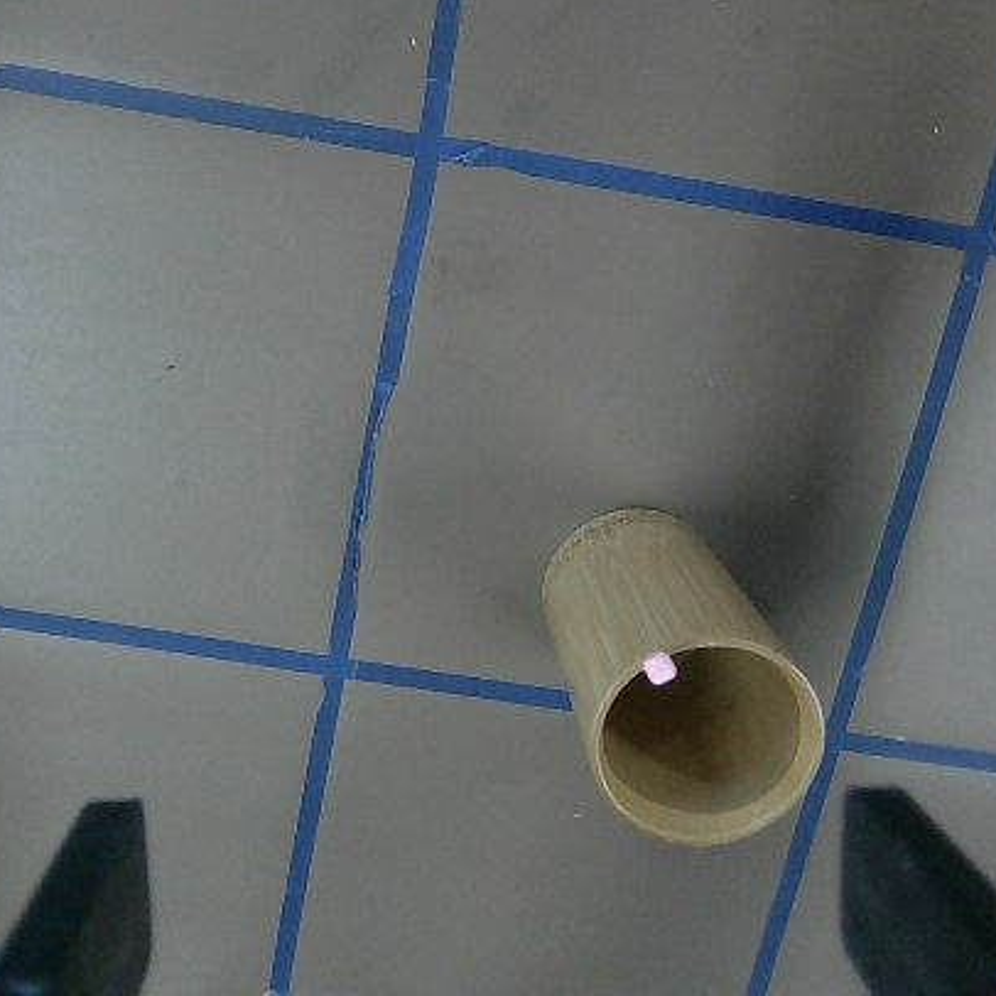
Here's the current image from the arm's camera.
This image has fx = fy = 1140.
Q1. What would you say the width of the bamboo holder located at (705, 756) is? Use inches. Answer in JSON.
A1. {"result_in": 3.1}

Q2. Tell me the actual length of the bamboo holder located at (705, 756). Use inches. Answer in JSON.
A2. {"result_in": 5.6}

